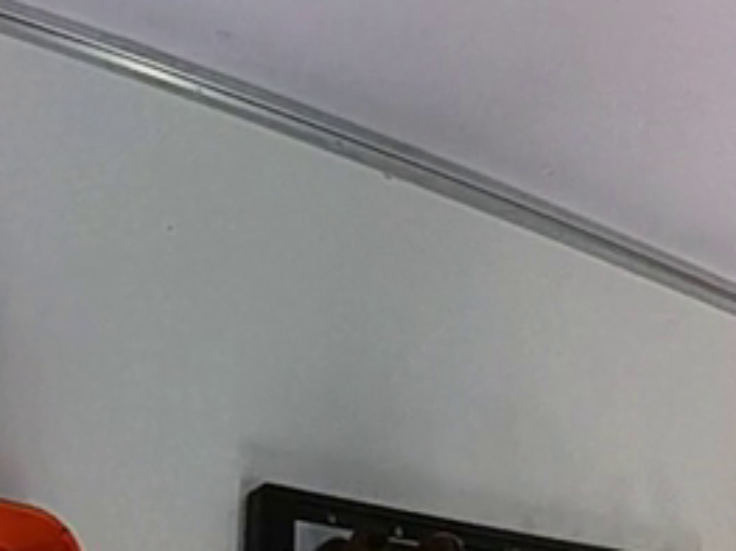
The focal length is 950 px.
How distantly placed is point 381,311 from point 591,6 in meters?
0.199

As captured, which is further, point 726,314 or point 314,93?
point 726,314

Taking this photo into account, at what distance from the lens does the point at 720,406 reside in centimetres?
58.5

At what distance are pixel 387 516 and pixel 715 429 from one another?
27.8cm

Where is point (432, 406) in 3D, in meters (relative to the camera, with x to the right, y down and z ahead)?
(0.031, 0.063, 0.453)

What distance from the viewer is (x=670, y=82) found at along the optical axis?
0.533m

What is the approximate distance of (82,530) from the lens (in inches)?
12.97

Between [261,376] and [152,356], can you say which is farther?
[261,376]

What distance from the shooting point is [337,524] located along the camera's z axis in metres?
0.374

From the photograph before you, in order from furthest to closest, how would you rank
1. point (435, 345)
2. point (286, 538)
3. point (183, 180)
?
point (435, 345) > point (183, 180) > point (286, 538)

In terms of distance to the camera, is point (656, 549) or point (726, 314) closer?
point (656, 549)

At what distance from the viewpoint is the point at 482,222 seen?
1.798 ft

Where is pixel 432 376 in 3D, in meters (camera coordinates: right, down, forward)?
(0.032, 0.049, 0.464)

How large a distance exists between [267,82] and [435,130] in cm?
10.6

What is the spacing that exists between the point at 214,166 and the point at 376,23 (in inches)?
4.71

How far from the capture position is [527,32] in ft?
1.650

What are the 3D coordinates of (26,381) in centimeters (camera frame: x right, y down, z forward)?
(-13.1, 4.1, 34.9)

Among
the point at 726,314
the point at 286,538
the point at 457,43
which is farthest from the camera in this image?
the point at 726,314

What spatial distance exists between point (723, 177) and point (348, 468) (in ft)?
1.144

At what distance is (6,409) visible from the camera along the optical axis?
338mm

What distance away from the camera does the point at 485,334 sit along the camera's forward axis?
0.500 meters

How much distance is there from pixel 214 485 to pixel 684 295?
16.24 inches

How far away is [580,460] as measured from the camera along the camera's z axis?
488mm
